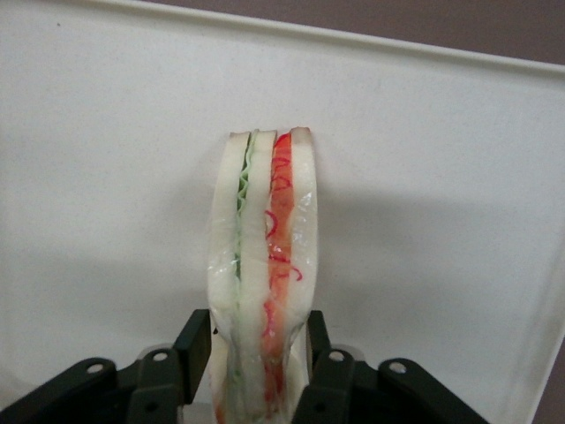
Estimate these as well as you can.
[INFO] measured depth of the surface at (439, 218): 21.0 cm
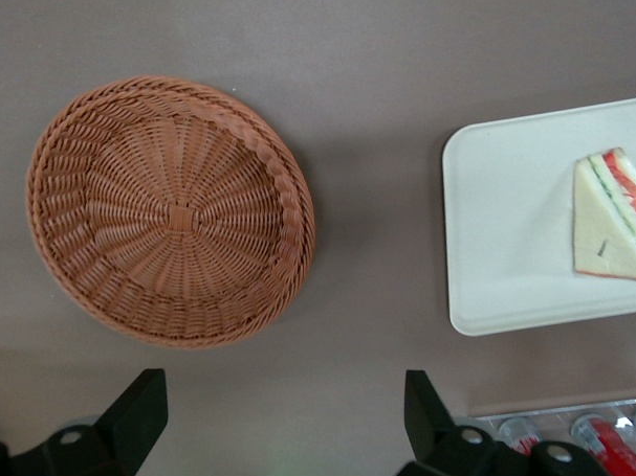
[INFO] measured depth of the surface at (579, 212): 46.2 cm
